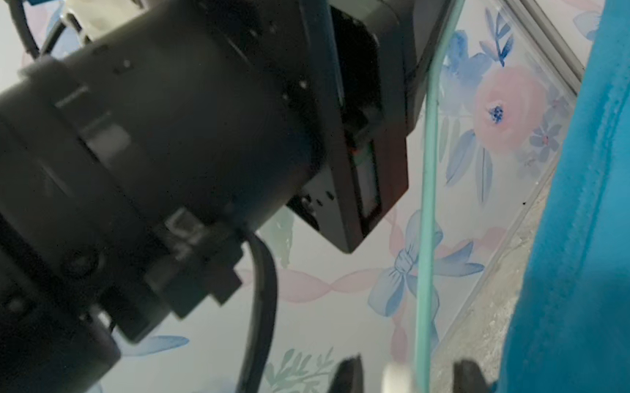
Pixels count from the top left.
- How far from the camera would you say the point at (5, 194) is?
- Somewhere near 97 millimeters.
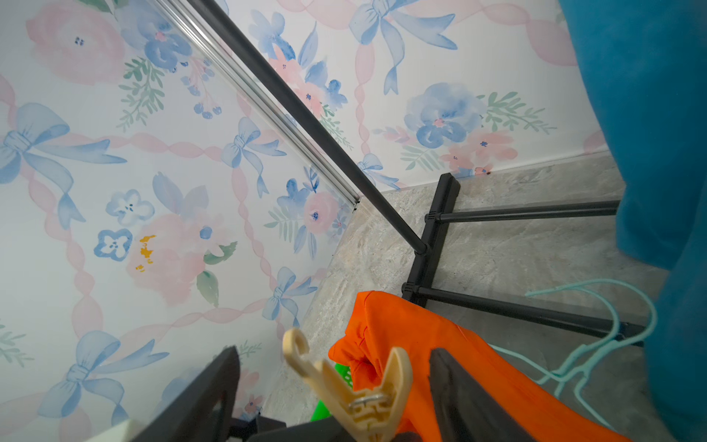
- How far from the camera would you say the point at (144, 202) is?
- Somewhere near 532 millimeters.
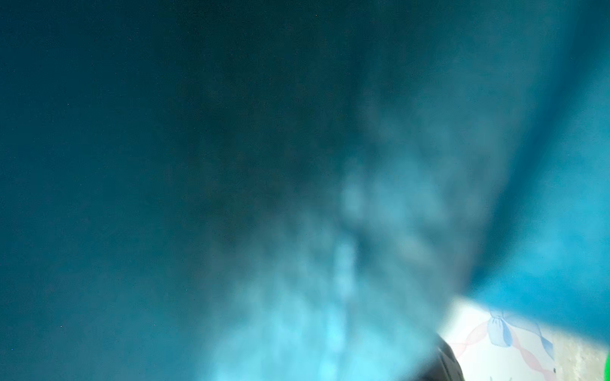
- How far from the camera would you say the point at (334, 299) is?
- Somewhere near 78 millimeters.
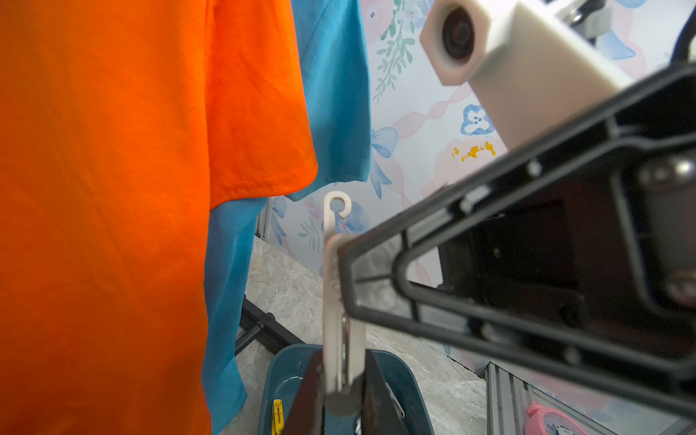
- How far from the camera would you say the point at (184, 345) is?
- Somewhere near 178 millimeters.
